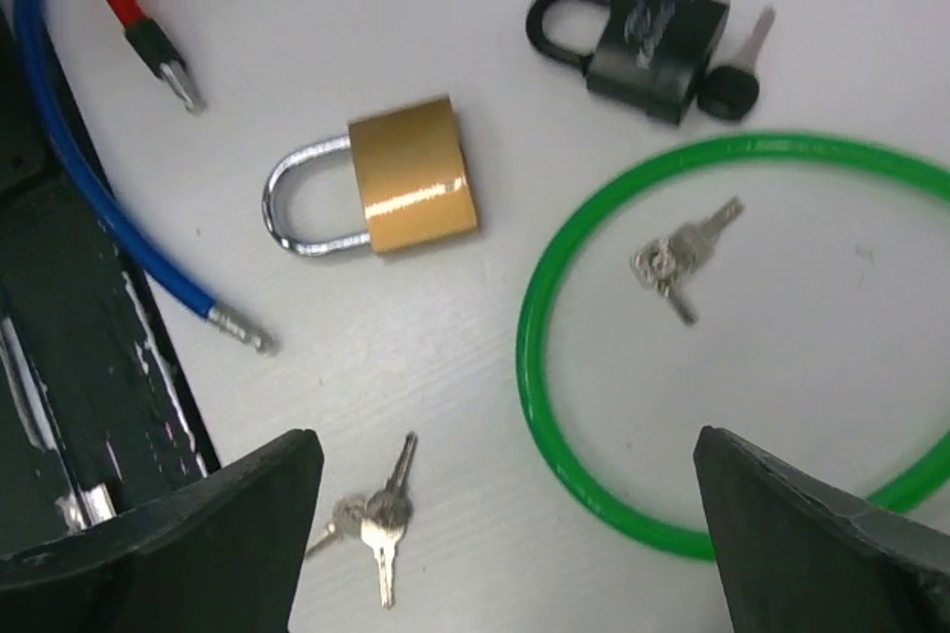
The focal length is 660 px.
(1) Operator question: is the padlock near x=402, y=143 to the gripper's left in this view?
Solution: Yep
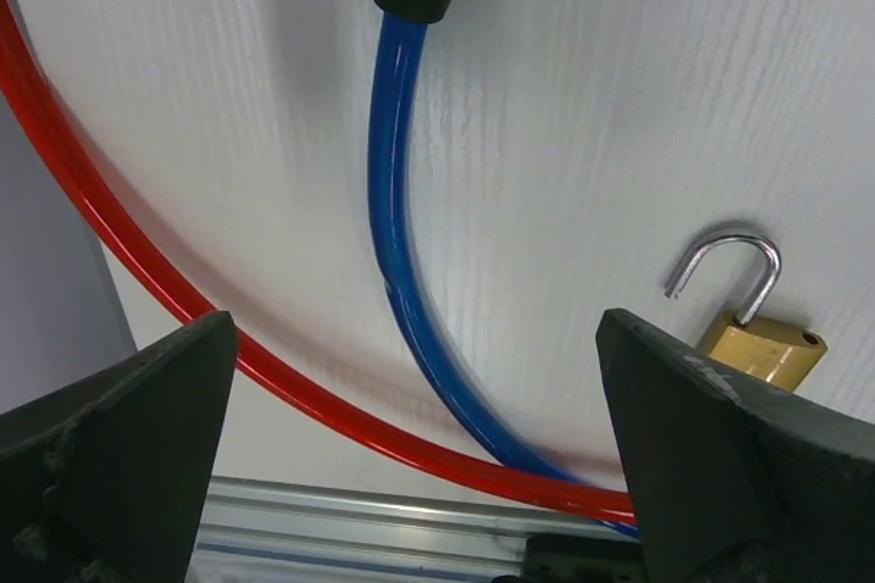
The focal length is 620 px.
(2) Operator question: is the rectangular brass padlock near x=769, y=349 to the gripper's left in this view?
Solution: Nope
